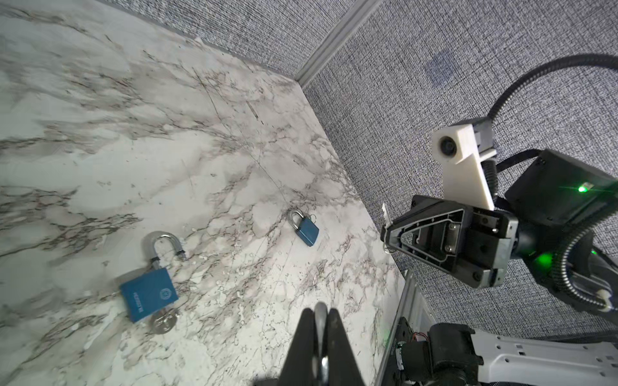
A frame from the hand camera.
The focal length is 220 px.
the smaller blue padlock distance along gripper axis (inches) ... 10.9
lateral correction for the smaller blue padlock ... left
